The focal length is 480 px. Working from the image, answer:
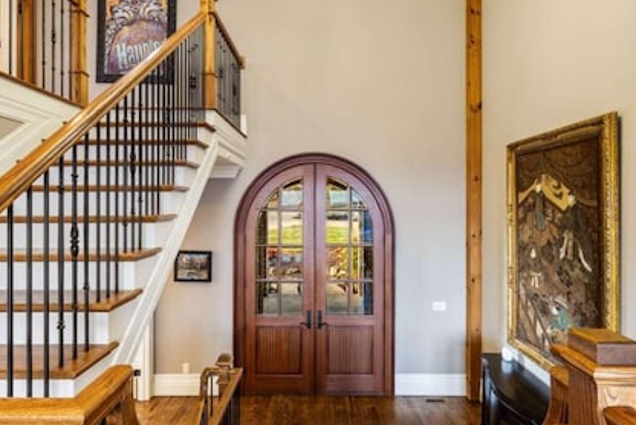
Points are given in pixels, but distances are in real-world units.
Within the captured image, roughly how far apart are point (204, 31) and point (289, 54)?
51.8 inches

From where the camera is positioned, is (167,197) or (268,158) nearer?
(167,197)

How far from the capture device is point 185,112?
11.2 ft

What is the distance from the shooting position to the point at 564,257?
9.82 ft

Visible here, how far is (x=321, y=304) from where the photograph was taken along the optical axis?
4.99 m

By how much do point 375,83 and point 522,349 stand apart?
2845 mm

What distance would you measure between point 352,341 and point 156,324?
203 cm

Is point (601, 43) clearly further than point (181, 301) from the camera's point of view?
No

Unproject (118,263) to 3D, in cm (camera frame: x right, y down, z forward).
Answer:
(-95, 24, 227)

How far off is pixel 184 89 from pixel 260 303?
92.7 inches

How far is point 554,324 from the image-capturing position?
3.14m

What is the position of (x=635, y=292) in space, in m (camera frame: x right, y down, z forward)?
(1.56, 0.39, 2.40)

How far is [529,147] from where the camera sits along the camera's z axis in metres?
3.54

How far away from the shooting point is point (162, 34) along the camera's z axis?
496 cm

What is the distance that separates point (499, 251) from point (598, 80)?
2010 mm

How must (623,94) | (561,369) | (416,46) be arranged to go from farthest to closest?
1. (416,46)
2. (623,94)
3. (561,369)

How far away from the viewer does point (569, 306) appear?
116 inches

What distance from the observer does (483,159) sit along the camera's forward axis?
4.76 meters

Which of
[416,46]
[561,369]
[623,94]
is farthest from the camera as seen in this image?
[416,46]

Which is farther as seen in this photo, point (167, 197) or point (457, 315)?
point (457, 315)

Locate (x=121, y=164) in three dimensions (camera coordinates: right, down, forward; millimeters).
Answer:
(-1157, -285, 2807)

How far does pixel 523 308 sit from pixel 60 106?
3.87 m

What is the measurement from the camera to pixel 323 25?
16.2 ft
